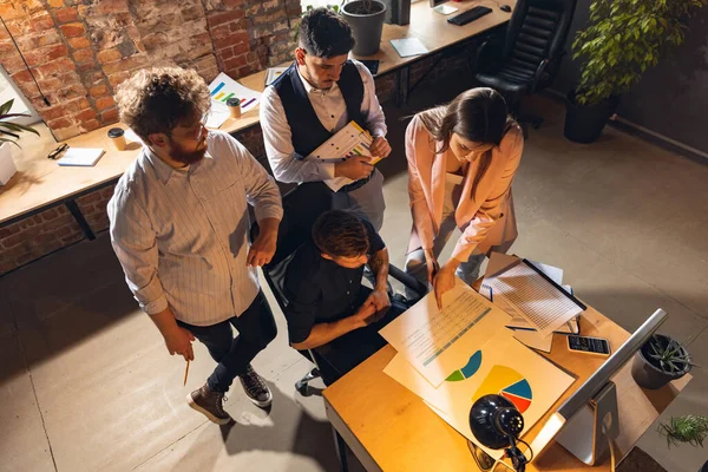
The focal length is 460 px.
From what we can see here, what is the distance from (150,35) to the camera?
2.68 m

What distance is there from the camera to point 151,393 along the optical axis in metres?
2.41

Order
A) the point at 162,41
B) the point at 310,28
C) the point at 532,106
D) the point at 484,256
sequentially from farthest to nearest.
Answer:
the point at 532,106, the point at 162,41, the point at 484,256, the point at 310,28

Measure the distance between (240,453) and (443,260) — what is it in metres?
1.62

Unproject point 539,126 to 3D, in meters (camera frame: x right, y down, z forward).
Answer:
(1.59, -0.93, 3.93)

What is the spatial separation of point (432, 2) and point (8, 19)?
3.00m

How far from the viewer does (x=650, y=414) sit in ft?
4.79

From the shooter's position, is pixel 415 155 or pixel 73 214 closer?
pixel 415 155

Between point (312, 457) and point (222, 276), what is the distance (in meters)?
1.04

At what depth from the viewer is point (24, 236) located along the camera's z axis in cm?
295

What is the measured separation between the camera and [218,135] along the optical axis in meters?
1.60

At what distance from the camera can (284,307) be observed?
1705 mm

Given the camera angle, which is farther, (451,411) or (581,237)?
(581,237)

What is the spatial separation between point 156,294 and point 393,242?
1.78m

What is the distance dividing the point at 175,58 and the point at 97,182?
931 mm

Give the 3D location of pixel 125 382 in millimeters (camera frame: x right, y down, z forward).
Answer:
(-1216, 782, 2453)

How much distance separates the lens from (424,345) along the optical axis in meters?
1.61

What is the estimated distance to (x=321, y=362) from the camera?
6.19ft

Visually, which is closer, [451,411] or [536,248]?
[451,411]

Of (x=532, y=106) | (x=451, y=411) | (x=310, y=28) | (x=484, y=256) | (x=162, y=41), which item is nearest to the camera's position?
(x=451, y=411)

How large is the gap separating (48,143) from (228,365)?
185 cm

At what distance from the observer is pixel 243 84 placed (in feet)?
10.3

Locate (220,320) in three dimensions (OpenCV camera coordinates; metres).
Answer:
(-0.53, 0.33, 1.82)
